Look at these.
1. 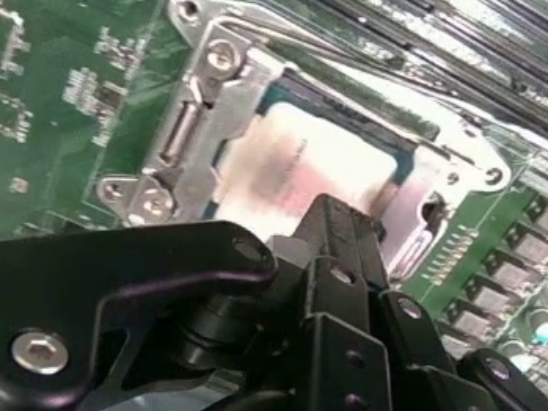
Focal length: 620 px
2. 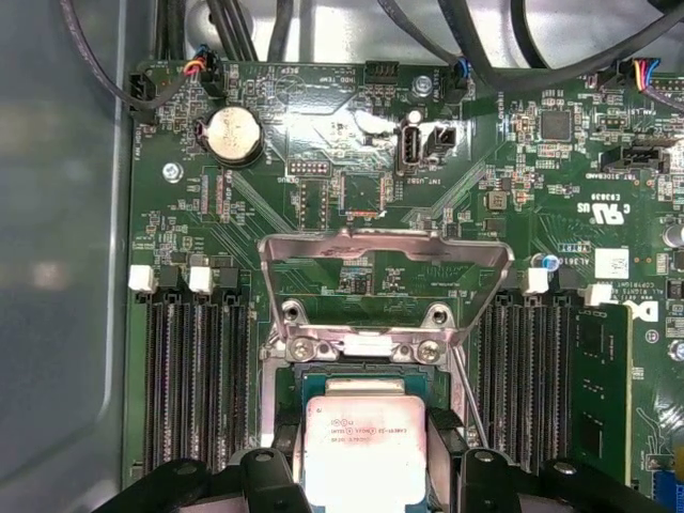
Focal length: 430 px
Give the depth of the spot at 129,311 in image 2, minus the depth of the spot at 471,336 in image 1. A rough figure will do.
-43mm
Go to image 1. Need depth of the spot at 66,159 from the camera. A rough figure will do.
about 182mm
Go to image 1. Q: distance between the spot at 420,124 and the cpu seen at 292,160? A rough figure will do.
about 36mm
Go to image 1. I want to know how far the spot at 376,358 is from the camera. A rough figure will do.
about 96mm
